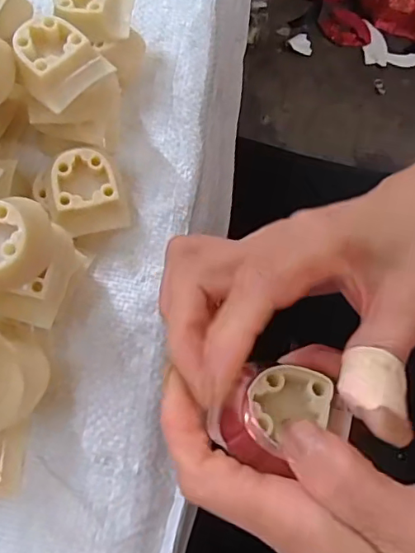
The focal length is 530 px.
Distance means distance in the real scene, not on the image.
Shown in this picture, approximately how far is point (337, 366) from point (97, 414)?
0.117 m

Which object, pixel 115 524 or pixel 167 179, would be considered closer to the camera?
pixel 115 524

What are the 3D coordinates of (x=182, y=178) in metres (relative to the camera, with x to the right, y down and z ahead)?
(-0.014, -0.054, 0.286)

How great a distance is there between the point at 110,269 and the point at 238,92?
172 millimetres

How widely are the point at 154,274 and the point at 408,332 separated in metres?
0.130

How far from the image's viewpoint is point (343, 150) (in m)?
1.091

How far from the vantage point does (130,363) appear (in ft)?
0.856

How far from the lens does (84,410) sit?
25.5 centimetres

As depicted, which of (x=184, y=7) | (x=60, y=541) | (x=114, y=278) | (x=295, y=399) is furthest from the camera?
(x=184, y=7)

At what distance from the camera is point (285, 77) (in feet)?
3.643

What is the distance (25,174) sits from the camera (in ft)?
0.953

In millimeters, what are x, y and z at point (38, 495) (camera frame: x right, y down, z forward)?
(-75, 96, 244)

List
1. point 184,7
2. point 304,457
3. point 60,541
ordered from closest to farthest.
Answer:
point 304,457, point 60,541, point 184,7

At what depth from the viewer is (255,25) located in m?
1.137

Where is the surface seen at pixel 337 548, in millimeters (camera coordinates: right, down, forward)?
(39, 81, 169)

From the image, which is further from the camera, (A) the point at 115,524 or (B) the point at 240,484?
(A) the point at 115,524

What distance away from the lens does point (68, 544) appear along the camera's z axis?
0.787 ft

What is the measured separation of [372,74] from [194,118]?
0.967m

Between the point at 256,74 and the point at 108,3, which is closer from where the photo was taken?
the point at 108,3

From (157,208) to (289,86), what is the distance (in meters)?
0.926

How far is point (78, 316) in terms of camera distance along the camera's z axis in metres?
0.264

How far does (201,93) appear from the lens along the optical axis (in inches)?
11.79

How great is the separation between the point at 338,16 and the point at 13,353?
3.841 feet
